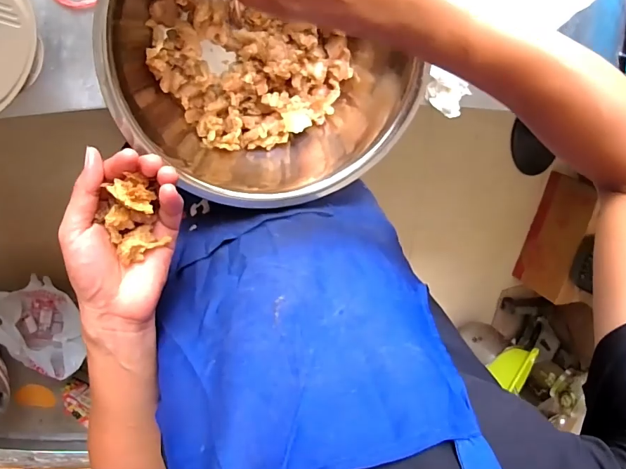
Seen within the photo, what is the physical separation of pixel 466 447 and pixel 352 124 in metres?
0.414

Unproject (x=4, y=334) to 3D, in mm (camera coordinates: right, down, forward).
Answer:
(-788, 271, 886)

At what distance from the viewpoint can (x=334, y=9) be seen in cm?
24.1

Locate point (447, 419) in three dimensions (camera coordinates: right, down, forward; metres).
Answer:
(0.081, 0.113, 0.238)

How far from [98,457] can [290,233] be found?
1.002ft

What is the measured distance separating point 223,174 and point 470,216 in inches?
63.55

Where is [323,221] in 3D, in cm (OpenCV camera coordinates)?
(1.0, -1.3, 42.6)

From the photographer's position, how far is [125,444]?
350 millimetres

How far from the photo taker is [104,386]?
33.8 cm

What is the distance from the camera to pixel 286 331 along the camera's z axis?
0.296 metres

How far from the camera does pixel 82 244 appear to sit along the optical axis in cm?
28.4

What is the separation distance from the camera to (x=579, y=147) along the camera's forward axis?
0.262 m

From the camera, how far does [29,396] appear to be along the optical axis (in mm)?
1124

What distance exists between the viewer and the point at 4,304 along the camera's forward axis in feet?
3.089

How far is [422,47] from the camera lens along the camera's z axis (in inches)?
9.81

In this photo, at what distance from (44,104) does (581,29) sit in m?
0.916
